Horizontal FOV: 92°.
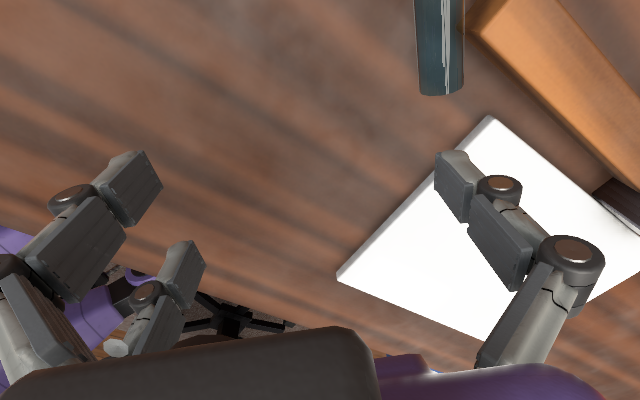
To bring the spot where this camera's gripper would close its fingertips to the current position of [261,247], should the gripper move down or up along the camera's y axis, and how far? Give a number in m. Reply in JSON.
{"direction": "down", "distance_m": 0.040}

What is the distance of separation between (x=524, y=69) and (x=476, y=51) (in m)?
0.030

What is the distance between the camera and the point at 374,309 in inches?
11.40

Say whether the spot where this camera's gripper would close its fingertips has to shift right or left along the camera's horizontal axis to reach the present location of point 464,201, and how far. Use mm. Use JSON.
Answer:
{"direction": "right", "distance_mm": 66}

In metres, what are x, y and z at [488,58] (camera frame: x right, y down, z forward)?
(0.089, -0.075, 0.163)

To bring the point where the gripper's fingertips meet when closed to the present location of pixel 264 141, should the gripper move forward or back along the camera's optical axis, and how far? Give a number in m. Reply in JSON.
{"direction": "forward", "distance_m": 0.034}

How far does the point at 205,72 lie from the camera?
0.164m

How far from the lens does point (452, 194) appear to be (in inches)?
5.27

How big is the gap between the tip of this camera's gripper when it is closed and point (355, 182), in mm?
64

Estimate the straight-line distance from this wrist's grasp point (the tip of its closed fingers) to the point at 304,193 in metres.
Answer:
0.057

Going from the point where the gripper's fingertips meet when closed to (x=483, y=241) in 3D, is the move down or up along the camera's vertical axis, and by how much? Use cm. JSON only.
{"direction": "down", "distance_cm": 1.9}

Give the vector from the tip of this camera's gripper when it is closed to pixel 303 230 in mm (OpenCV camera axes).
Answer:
(-4, 26, 76)

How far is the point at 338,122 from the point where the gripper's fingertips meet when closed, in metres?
0.055

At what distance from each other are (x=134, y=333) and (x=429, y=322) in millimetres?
267

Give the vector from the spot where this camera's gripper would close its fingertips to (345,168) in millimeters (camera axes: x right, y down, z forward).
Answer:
(25, -17, 48)

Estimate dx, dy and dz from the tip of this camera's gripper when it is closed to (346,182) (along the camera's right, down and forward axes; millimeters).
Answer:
(26, -8, 54)

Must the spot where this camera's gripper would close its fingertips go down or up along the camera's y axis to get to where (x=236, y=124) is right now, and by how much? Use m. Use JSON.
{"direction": "up", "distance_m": 0.041}

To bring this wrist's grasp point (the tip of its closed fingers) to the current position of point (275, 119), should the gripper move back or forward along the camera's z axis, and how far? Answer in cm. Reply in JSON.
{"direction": "forward", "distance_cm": 2.7}

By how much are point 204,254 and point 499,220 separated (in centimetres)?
20.4

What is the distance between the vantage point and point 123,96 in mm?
169
